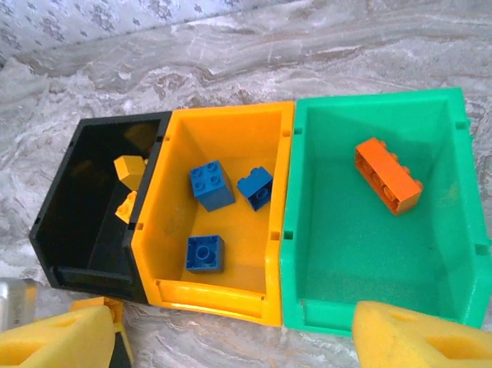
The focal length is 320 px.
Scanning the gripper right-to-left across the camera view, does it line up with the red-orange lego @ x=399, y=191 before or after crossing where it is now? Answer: before
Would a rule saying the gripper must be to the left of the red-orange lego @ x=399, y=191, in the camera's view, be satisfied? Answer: yes
